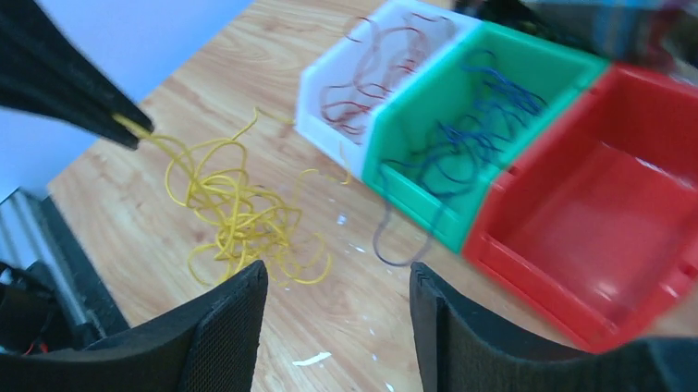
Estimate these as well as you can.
To be in line with the red plastic bin at (613, 210), the fingertips should slide 8 inches to the right.
The sideways correction needed to align the end effector with the green plastic bin at (553, 69) is 7 inches to the right.
Ignoring sideways offset, the red plastic bin at (613, 210) is ahead of the fingertips along the approach axis by 5 inches.
Projected onto the approach axis, the distance from the fingertips to the white bin at (311, 125) comes to 11 inches.
Aligning the TCP with the white bin at (311, 125) requires a shift to the left.
Ignoring sideways offset, the green plastic bin at (553, 69) is ahead of the fingertips along the approach axis by 9 inches.
